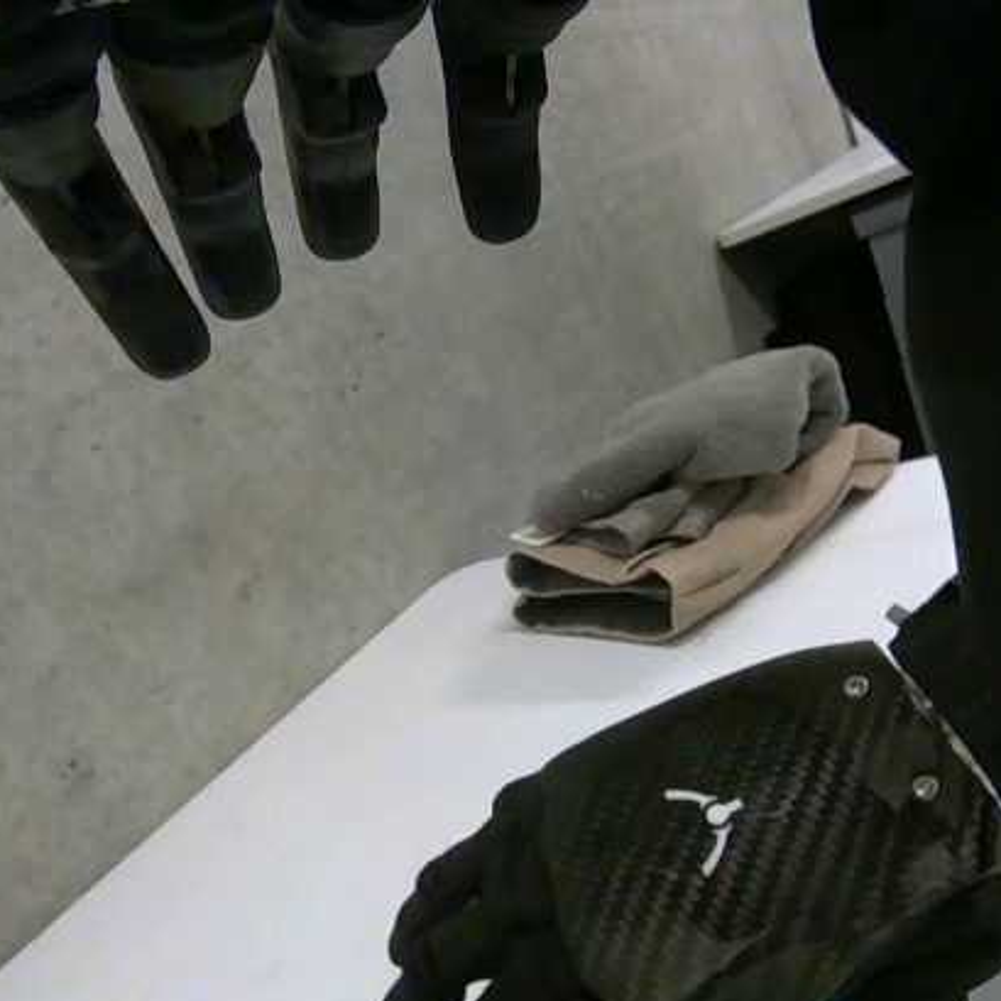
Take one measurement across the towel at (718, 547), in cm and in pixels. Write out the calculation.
Actual size: about 28.2 cm
Opposite edges: (520, 623), (879, 486)
Size in the image = sqrt((879 - 520)^2 + (623 - 486)^2) = 384 px
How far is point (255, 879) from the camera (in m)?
0.568
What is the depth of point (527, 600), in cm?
76.2
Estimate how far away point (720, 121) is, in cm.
172.5
